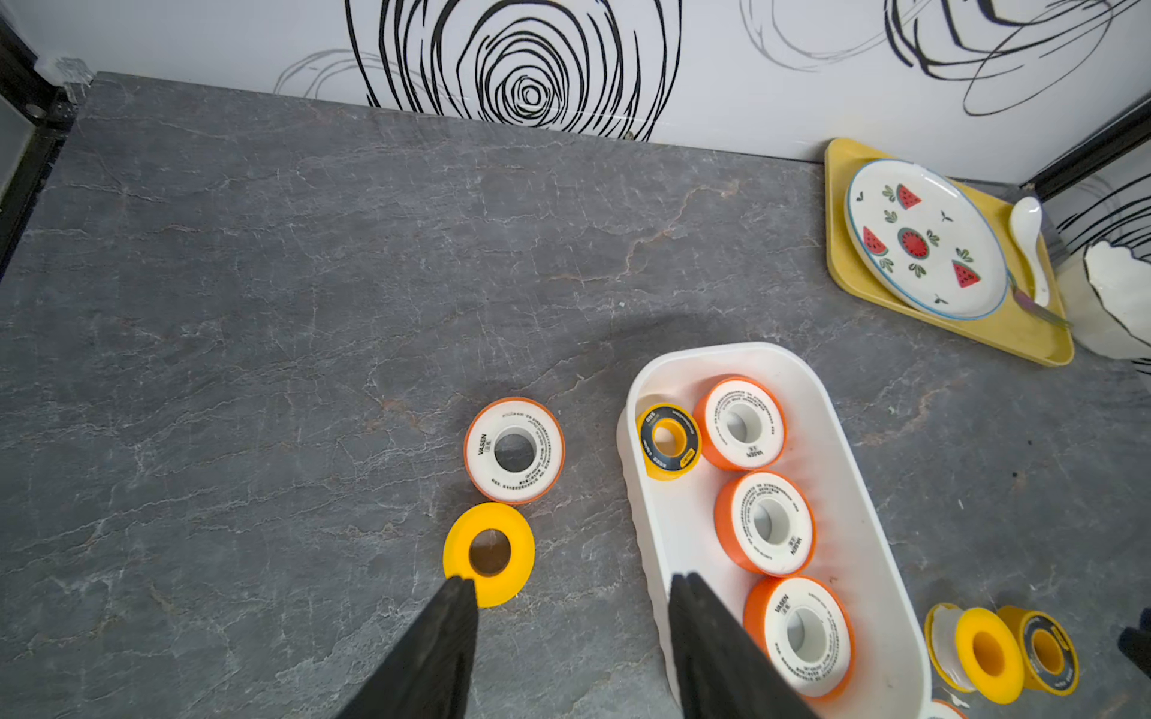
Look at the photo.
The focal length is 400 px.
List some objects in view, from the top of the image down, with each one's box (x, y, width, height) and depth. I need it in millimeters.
- yellow tray: [825, 138, 249, 229], 457 mm
- white plate: [845, 159, 163, 162], 474 mm
- white spoon: [1009, 197, 41, 110], 508 mm
- white plastic tray: [617, 343, 313, 376], 312 mm
- orange white tape roll: [694, 377, 92, 94], 344 mm
- orange white tape roll: [464, 397, 101, 108], 297 mm
- yellow tape roll: [637, 403, 64, 78], 308 mm
- orange white tape roll: [714, 471, 102, 105], 314 mm
- yellow tape roll: [443, 502, 92, 106], 252 mm
- orange white tape roll: [744, 576, 110, 123], 288 mm
- yellow tape roll: [924, 603, 100, 101], 301 mm

